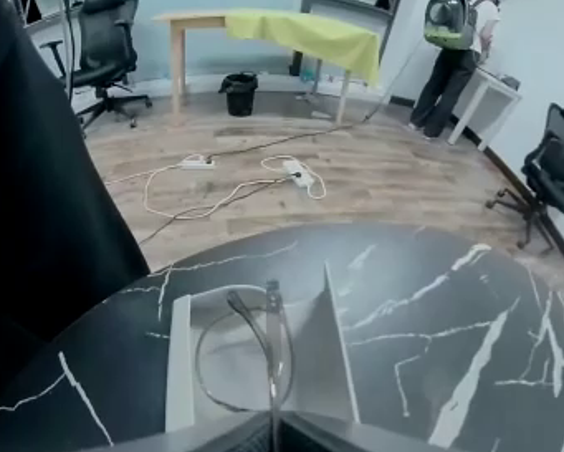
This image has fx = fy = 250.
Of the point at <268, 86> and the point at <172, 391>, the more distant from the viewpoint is the point at <268, 86>.
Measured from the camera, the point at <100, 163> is 1420 millimeters away.
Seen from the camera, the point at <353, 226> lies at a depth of 228 millimeters.
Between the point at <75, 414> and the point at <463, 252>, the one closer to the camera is the point at <75, 414>.
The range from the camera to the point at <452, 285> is 196 millimeters.
